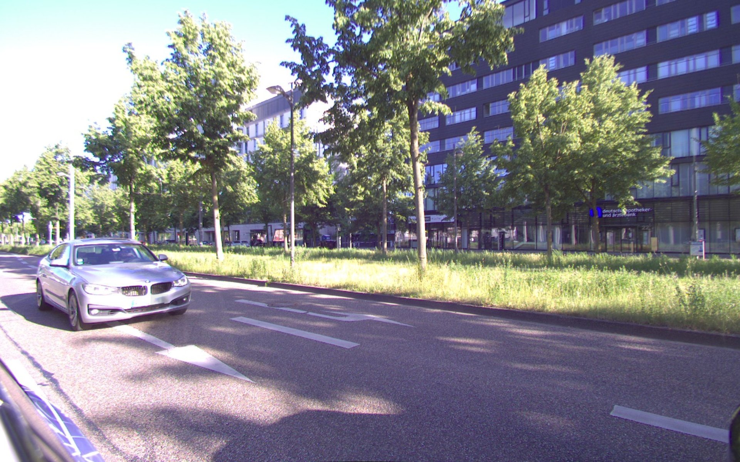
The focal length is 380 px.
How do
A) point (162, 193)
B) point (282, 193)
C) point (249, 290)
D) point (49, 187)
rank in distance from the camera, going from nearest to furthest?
point (249, 290) < point (282, 193) < point (49, 187) < point (162, 193)

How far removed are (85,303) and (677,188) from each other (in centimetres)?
4354

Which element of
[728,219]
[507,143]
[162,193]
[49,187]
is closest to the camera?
[507,143]

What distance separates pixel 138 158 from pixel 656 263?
1020 inches

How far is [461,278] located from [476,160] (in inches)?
992

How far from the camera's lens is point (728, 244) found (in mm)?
32481

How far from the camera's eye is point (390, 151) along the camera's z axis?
2423 cm

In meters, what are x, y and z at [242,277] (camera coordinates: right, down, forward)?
(-4.04, 1.55, 12.78)

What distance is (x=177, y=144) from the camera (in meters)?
15.8

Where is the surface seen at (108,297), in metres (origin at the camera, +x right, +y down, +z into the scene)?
(-4.28, 1.11, 6.42)

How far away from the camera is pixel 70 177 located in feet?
107

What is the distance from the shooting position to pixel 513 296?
23.6ft

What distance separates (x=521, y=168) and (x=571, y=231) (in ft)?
90.0

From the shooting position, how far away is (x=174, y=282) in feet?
24.5

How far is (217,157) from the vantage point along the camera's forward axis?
1520cm

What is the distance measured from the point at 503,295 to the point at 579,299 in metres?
1.30

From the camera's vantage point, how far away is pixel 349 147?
11.5 metres

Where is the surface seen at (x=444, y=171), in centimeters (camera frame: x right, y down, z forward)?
(689, -486, 3315)

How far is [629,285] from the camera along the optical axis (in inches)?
277

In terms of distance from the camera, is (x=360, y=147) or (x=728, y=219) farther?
(x=728, y=219)

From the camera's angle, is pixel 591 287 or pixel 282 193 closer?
pixel 591 287

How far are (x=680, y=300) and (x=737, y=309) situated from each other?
2.51 ft
